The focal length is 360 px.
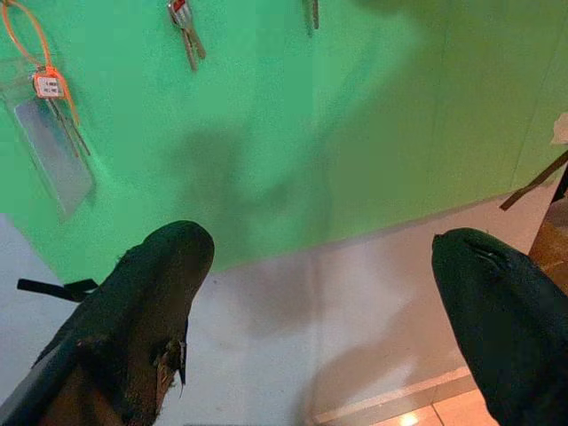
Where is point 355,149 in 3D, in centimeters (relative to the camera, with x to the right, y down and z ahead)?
(6.4, -5.9, 34.2)

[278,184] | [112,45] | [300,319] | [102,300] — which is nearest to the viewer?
[102,300]

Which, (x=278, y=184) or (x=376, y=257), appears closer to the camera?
(x=278, y=184)

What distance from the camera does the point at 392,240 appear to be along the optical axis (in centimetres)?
44.1

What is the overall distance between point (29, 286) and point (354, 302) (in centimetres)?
38.1

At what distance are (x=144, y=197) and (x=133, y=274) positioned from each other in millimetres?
266

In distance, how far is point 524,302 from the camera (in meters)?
0.068

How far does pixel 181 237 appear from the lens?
3.48 inches

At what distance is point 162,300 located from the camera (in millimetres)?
72

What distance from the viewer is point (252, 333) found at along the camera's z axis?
0.493 meters

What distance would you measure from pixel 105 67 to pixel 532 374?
28.2cm

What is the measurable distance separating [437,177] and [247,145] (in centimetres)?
21.2

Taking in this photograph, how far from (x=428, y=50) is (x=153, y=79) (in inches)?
8.62

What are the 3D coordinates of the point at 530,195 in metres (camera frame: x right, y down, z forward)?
(0.306, -0.021, 0.454)

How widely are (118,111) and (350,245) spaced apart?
279 millimetres

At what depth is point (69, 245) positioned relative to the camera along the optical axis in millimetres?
330

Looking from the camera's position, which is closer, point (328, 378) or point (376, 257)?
point (376, 257)

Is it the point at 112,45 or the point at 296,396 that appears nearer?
the point at 112,45

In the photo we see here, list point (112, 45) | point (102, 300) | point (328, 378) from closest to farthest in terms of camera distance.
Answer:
point (102, 300) < point (112, 45) < point (328, 378)

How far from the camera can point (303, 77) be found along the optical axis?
28.7cm

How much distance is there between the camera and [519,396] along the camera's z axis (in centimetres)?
6.6

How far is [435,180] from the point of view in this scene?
393 mm

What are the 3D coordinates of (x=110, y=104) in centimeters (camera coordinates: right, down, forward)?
(-12.9, -7.9, 26.4)
